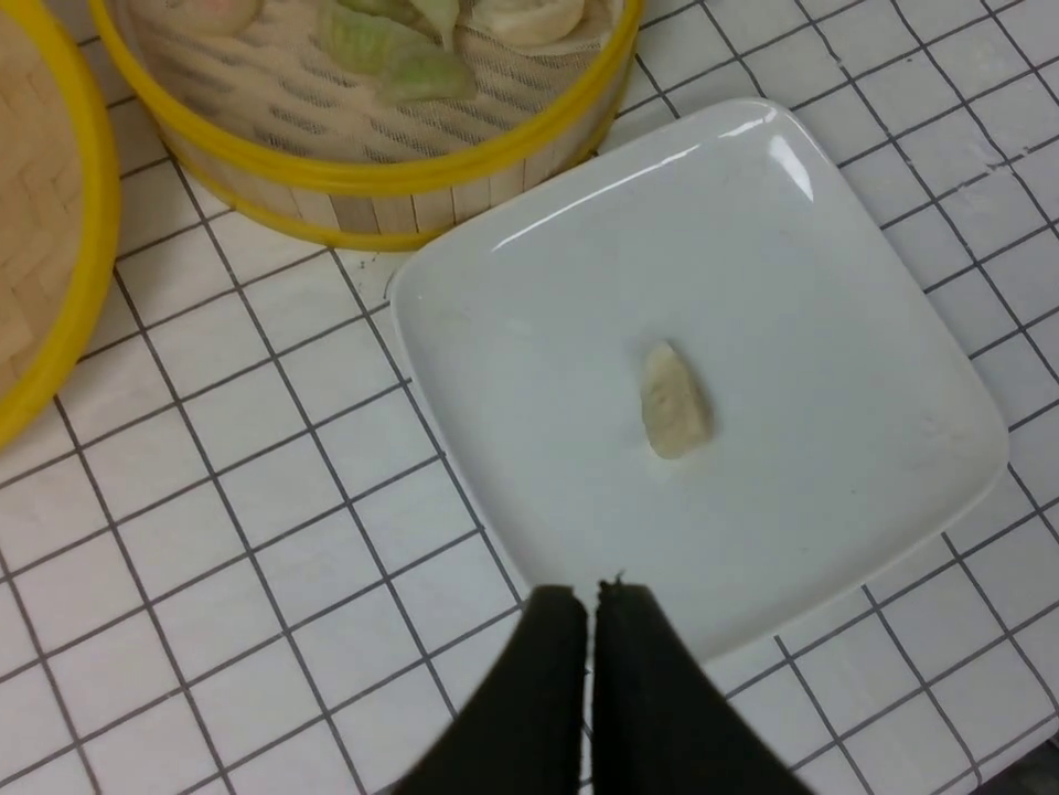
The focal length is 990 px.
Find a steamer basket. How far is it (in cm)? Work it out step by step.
Position in the image: (349, 172)
Endpoints: (158, 125), (609, 125)
Apparent size = 609 - 158 = 451 px
Physical size ≈ 20.6 cm
Depth = focal length * physical size / apparent size = 990 * 20.6 / 451 = 45.2 cm
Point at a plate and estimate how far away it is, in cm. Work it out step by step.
Position in the image: (702, 244)
Endpoints: (578, 168), (817, 606)
Apparent size = sqrt((817 - 578)^2 + (606 - 168)^2) = 499 px
Physical size ≈ 23.6 cm
Depth = focal length * physical size / apparent size = 990 * 23.6 / 499 = 46.8 cm
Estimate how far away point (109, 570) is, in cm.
44.0
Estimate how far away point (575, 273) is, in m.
0.487
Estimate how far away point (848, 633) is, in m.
0.454
